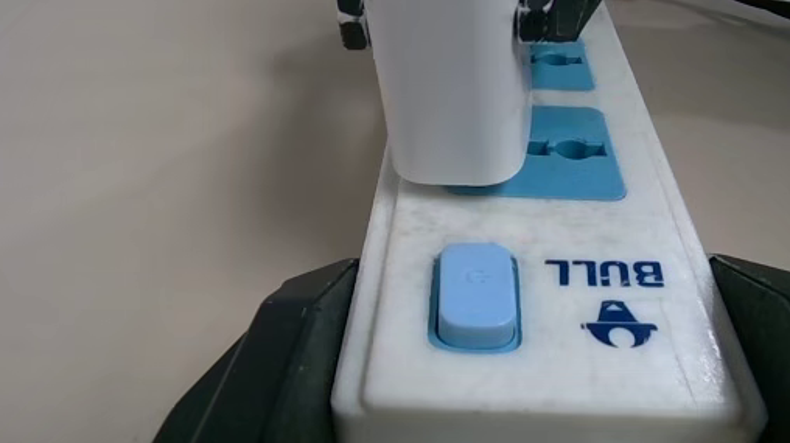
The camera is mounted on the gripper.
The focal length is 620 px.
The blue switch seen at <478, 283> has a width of 1 cm.
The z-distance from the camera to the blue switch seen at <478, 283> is 9 cm.
